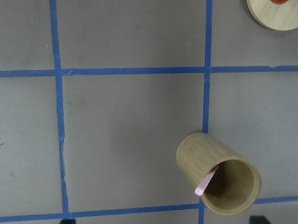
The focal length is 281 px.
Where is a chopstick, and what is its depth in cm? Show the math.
Pixel: (206, 181)
Edge pixels: (197, 194), (214, 166)
Size in the image = √((214 − 197)² + (194 − 166)²) = 33 px
Physical size ≈ 4.3 cm
Depth = focal length × physical size ÷ size in the image = 281 × 4.3 ÷ 33 = 36.6 cm
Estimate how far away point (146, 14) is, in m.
0.429
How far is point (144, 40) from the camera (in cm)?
43.6
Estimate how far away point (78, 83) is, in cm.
43.8
